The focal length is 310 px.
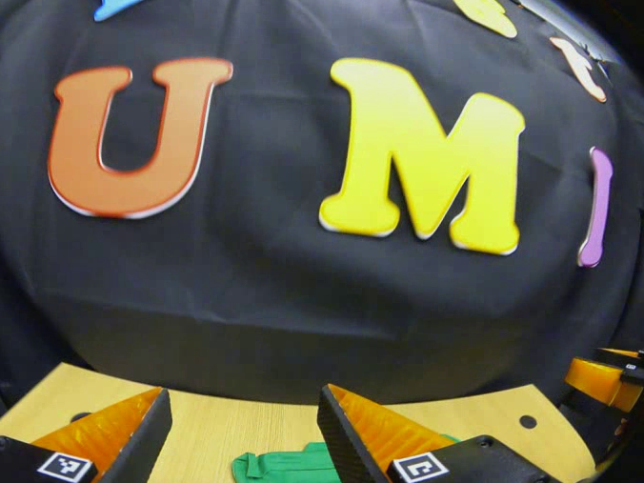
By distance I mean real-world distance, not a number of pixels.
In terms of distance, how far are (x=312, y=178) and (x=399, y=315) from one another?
0.25 meters

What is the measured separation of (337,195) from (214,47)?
0.31 m

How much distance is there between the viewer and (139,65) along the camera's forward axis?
1.047 ft

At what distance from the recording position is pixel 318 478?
0.29 m

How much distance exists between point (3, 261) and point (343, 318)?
0.56 metres

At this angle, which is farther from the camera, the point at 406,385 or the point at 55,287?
the point at 406,385

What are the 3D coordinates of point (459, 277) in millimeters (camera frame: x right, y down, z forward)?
(224, 59, 451)

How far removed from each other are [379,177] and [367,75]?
17.7cm

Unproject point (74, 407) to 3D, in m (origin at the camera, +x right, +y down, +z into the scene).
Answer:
(-0.380, 0.301, 0.293)

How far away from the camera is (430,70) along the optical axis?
0.40 metres

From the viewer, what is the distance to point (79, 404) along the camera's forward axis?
0.30 m

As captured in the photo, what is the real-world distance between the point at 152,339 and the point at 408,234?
16.22 inches

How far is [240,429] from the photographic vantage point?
374 millimetres

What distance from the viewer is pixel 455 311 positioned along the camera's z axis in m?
0.46

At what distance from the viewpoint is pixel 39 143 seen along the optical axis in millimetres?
291

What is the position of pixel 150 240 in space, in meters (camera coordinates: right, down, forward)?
(-0.226, -0.005, 0.357)

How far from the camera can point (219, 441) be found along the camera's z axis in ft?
1.11

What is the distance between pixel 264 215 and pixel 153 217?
0.484 feet

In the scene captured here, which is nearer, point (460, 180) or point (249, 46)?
point (249, 46)

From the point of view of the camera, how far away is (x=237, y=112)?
36.0cm
